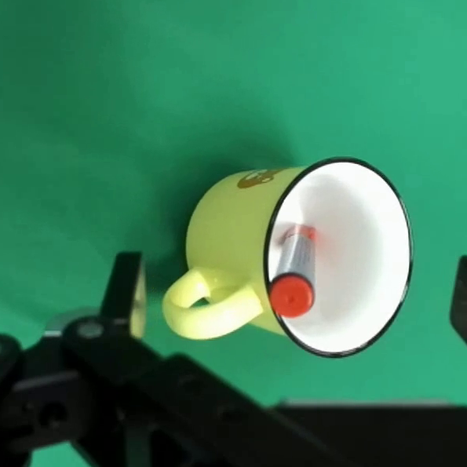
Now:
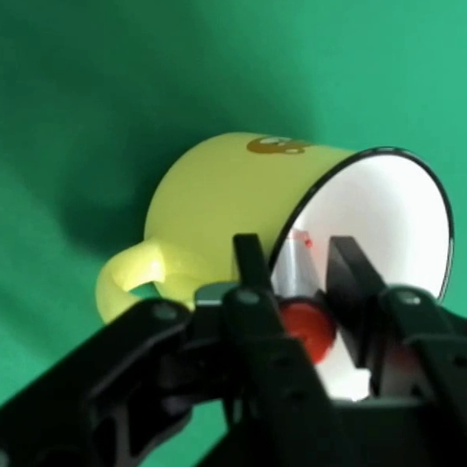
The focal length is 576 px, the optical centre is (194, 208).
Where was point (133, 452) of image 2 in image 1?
on the gripper
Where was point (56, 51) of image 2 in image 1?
[91, 155]
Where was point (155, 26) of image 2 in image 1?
[152, 116]
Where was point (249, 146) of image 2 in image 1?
[239, 184]
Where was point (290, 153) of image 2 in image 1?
[264, 182]
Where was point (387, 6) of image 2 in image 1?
[319, 45]
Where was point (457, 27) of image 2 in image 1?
[380, 41]
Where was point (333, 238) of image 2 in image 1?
moved
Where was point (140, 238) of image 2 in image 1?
[186, 269]
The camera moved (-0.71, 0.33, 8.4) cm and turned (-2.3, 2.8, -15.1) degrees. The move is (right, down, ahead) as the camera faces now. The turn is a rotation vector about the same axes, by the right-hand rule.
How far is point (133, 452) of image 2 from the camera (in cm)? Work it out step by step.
Match in image 1: it moves with the camera, so can't triangulate
Depth by eye ≈ 11.0 cm
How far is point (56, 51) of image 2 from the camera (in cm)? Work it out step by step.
Match in image 1: (91, 155)
Lens distortion: small
Without the rotation = (91, 155) rotated by (2.3, -2.8, 15.1) degrees = (82, 102)
Parallax in y = 102 - 51 = 51 px
Pixels from centre = 102 - 208 = -106 px
Depth = (focal length * move down - pixels from centre * move ahead) / parallax = (576 * 0.33 - (-106) * 8.4) / 51 = (190.08 - (-890.4)) / 51 = 1080.48 / 51 = 21.2 cm
